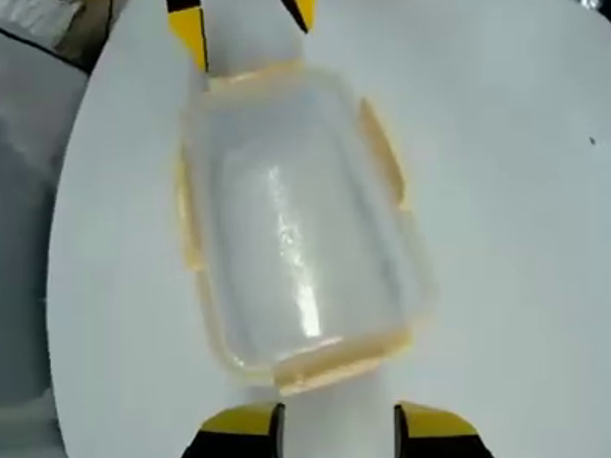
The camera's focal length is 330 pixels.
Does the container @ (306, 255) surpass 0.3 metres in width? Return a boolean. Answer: False
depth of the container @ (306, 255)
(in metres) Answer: 0.218 metres.
